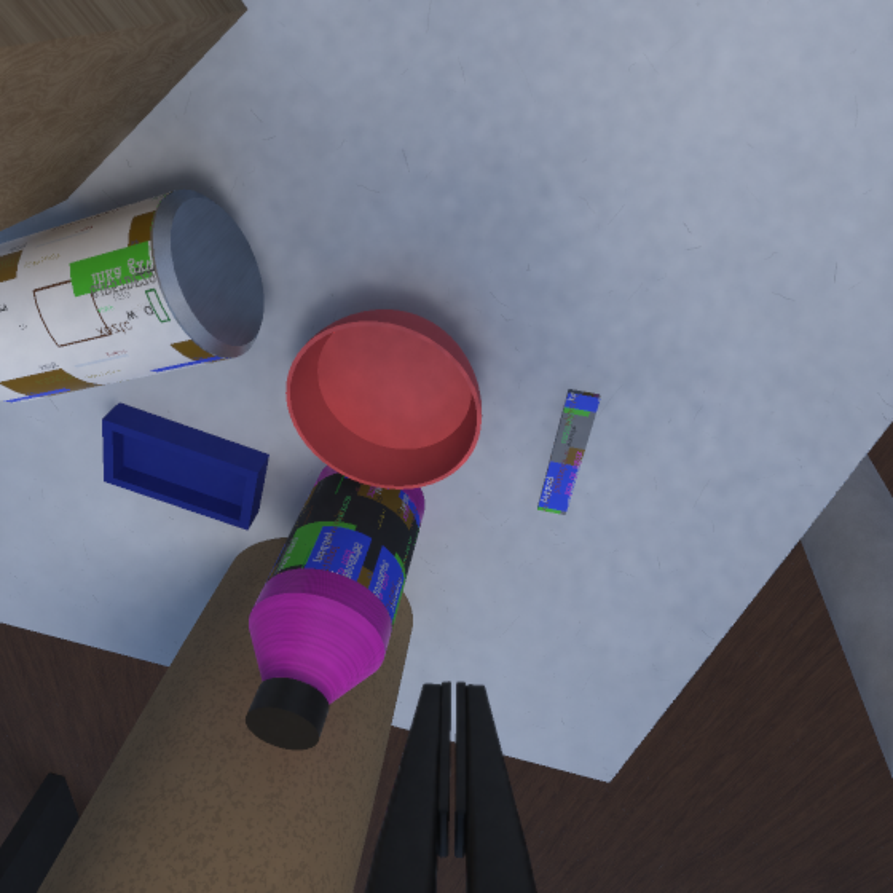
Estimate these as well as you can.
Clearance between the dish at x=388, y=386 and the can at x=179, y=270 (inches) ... 0.7 inches
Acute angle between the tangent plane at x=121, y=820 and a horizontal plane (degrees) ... 90 deg
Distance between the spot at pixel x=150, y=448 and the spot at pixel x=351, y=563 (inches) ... 6.0 inches
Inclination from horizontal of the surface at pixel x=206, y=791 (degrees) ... 89 deg
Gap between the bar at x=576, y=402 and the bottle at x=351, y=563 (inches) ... 2.4 inches
